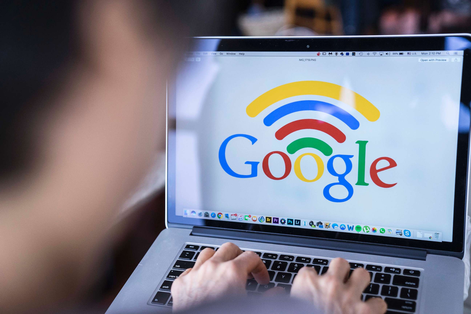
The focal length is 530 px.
Can u tell how long the laptop hinge is
(Unit: m) Roughly 0.280 metres.
Let me know the depth of the laptop hinge. (Unit: m) I'd estimate 0.628 metres.
